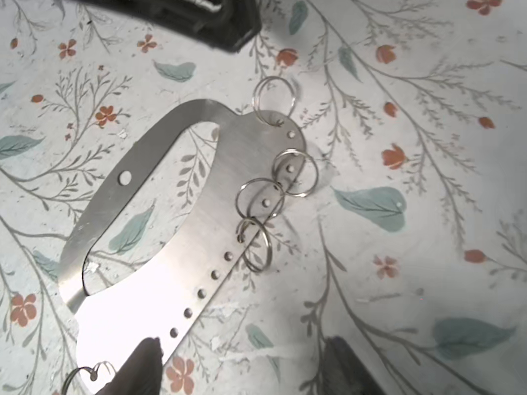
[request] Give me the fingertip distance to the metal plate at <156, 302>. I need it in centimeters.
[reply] 7.7 cm
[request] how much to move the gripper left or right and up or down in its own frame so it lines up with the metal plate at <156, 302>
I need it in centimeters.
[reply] 4.0 cm left, 3.9 cm down
